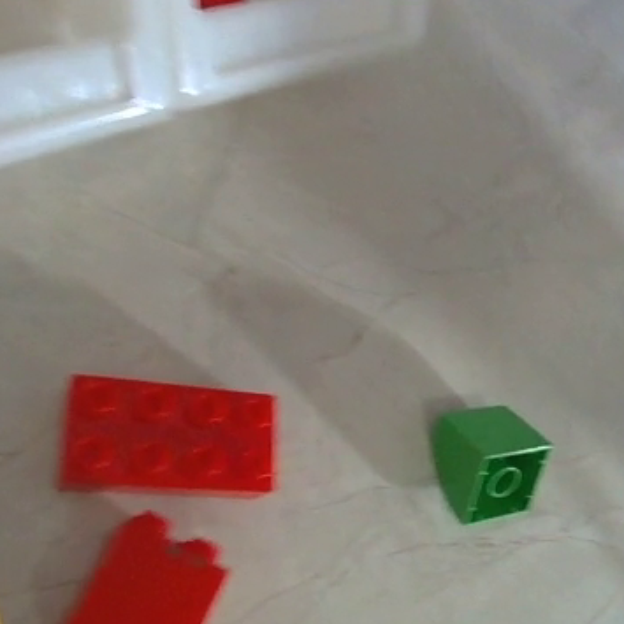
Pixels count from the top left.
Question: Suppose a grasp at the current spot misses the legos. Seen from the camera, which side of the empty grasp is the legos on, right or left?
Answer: Left.

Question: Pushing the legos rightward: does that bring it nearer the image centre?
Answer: Yes.

